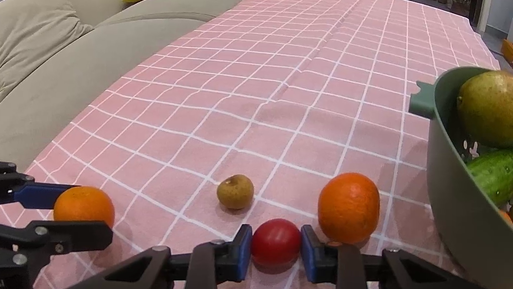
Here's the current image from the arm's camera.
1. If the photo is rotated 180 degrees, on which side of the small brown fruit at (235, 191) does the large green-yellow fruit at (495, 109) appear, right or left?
Left
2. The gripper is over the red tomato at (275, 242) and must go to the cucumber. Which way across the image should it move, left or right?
Right
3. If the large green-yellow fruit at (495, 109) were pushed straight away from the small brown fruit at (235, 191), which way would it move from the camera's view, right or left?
Right
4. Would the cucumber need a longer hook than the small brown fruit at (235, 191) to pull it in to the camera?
No
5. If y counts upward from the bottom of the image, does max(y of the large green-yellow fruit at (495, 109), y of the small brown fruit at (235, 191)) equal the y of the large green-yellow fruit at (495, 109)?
Yes
